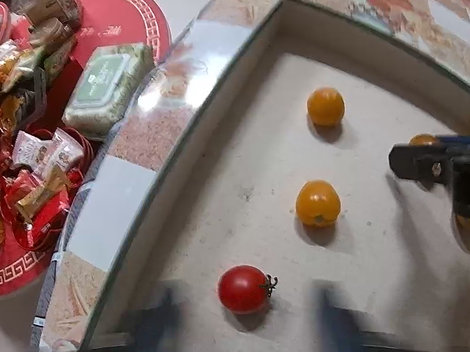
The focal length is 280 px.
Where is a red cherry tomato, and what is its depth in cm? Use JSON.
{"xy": [244, 289], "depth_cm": 11.2}
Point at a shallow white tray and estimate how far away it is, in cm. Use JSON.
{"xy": [289, 26], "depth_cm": 16.0}
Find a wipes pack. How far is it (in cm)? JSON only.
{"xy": [107, 85], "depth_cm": 31.3}
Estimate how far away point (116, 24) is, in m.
0.420
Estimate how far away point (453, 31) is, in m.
0.188
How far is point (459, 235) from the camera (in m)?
0.139
